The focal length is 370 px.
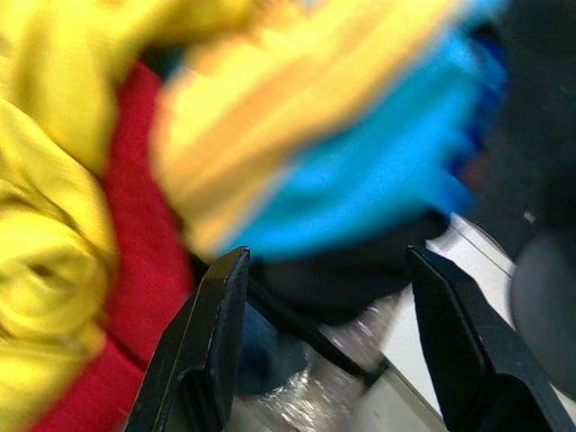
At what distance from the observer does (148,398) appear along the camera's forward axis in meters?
0.064

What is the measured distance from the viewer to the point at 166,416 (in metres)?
0.061

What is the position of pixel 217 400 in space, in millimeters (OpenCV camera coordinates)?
(-14, 38, 74)

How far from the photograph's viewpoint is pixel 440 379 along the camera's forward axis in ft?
0.281

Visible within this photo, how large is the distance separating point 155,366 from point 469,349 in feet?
0.204

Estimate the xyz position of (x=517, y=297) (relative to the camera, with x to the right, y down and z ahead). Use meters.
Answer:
(0.377, 0.138, 0.592)

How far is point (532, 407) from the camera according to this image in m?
0.062

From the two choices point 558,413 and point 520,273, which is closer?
point 558,413

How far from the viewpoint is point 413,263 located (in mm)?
106

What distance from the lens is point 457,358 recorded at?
3.05 inches

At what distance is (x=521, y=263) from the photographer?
614 mm

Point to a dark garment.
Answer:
(350, 274)

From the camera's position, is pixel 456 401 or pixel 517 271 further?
pixel 517 271

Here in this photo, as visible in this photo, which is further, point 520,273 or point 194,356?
point 520,273

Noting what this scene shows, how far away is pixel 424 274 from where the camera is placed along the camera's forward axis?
0.321 ft

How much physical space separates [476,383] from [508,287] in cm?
63.9

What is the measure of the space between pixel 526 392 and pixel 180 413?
61mm
